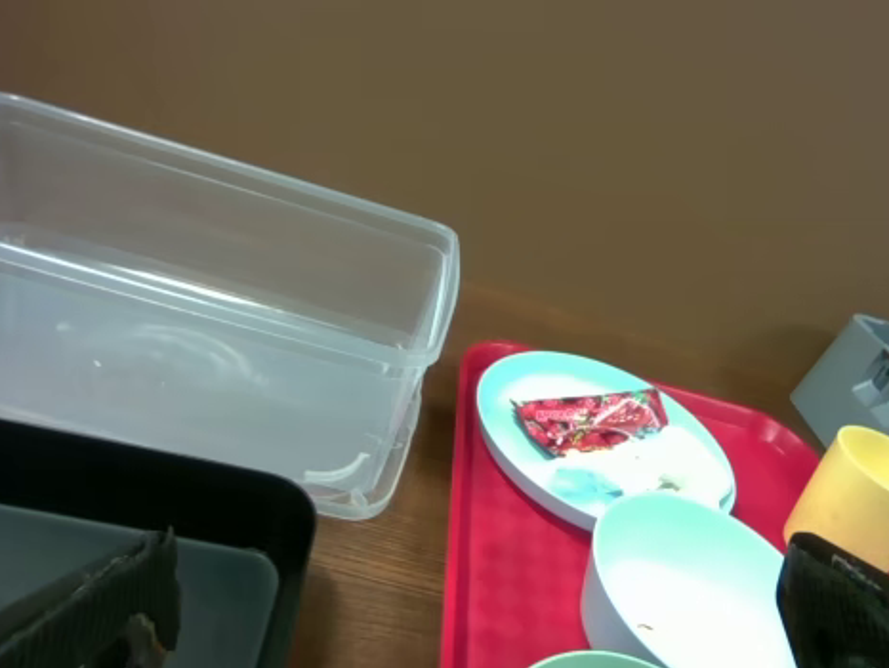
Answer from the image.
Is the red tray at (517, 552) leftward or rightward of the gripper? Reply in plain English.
Relative to my fingers, the red tray at (517, 552) is on my right.

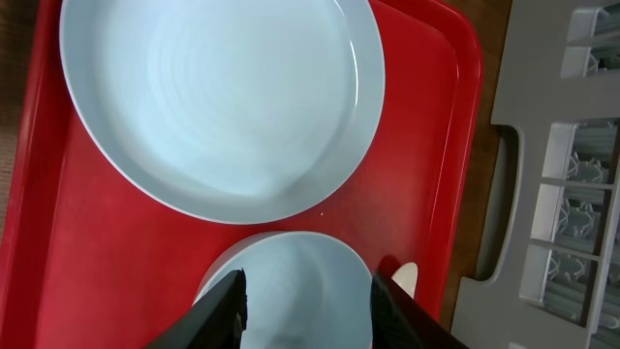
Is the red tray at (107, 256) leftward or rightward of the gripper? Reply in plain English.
Relative to my fingers, the red tray at (107, 256) is on my left.

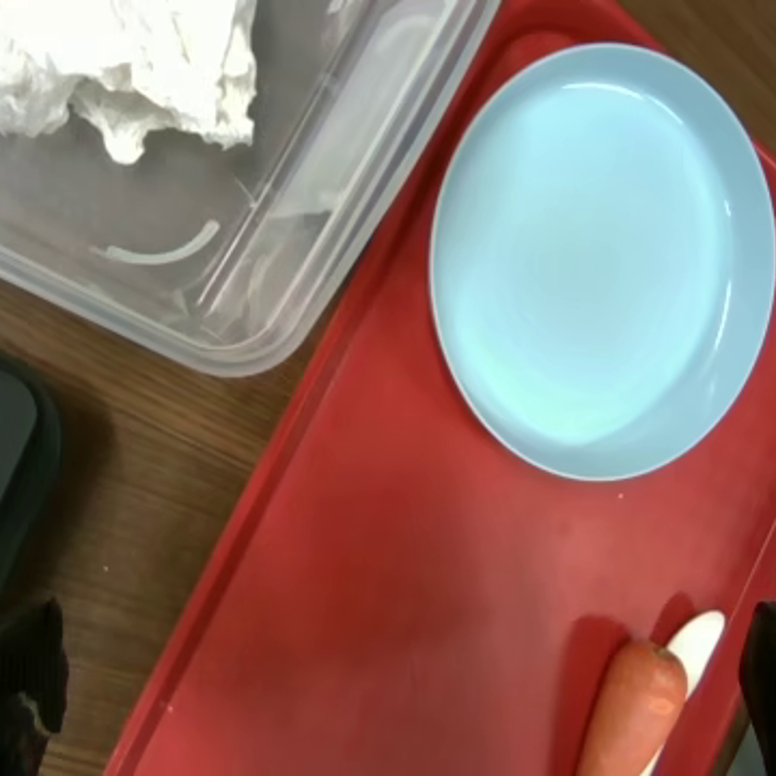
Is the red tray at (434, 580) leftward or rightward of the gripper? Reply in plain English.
Relative to my fingers, the red tray at (434, 580) is on my right.

